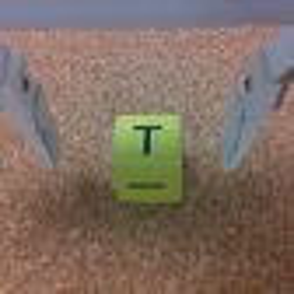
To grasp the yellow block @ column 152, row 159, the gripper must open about three centimetres.
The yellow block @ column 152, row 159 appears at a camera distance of seventeen centimetres.
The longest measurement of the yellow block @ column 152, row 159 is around four centimetres.
